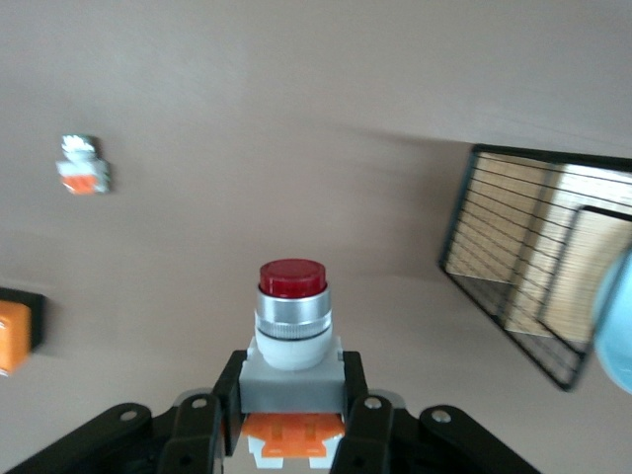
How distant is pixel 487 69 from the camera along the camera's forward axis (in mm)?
427

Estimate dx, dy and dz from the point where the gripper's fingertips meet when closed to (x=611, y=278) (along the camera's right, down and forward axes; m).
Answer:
(0.255, -0.031, 0.152)

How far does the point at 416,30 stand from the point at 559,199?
239 mm

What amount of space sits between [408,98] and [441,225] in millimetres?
159

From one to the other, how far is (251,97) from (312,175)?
0.111 metres

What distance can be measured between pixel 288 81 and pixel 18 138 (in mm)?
313

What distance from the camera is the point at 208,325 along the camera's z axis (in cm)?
50.6

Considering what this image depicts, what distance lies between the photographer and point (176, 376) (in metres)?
0.527

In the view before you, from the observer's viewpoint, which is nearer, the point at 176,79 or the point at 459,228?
the point at 176,79

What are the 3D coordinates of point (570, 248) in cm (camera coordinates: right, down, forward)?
(21.2, 0.6, 32.1)

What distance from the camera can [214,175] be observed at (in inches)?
17.71

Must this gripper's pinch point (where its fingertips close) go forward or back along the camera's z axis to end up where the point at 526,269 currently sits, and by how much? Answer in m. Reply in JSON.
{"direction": "forward", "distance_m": 0.167}

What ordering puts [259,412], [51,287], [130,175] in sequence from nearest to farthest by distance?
[259,412] < [130,175] < [51,287]

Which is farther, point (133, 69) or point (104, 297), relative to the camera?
point (104, 297)

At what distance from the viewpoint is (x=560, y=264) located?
0.313 m

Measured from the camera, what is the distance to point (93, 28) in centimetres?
40.1

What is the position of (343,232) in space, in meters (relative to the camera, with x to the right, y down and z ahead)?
(0.030, -0.011, 0.476)

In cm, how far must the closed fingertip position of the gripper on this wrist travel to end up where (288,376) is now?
3.6

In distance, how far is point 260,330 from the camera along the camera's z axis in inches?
5.30

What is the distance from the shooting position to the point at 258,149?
443 millimetres

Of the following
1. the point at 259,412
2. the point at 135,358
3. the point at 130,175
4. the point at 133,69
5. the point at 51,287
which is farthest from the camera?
the point at 135,358

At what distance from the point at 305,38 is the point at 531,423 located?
0.618 meters

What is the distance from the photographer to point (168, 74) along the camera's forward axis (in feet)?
1.367

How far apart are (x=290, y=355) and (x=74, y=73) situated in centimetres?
44.1

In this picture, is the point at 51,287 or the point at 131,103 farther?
the point at 51,287

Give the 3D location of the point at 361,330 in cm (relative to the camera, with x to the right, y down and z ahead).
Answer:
(5.8, 12.0, 51.7)

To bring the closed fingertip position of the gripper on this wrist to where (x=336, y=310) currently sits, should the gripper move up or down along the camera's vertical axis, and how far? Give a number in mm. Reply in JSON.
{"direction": "down", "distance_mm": 29}
